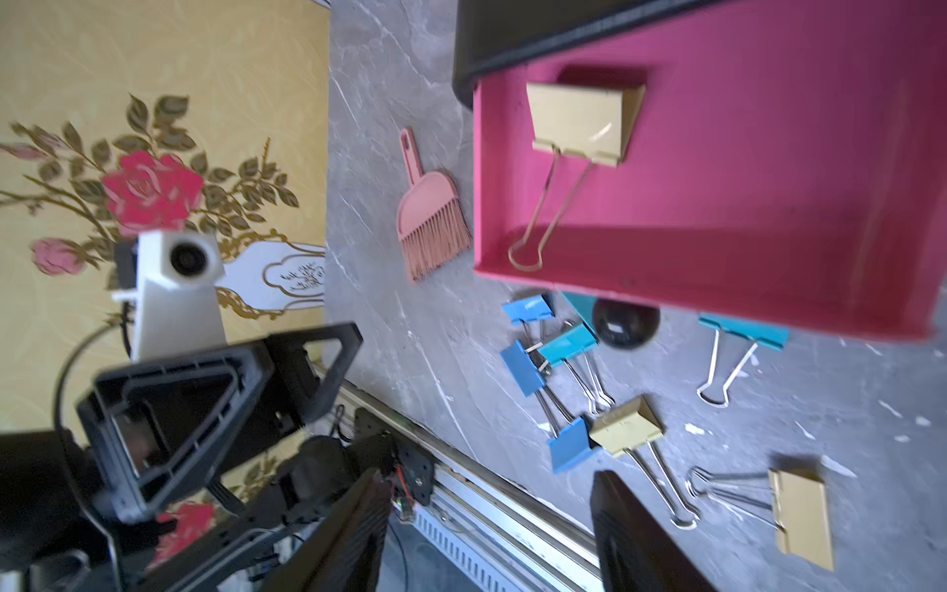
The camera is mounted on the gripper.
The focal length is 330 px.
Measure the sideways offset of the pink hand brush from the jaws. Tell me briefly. Best guess: 7 cm left.
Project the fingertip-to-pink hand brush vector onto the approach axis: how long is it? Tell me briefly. Still 37 cm.
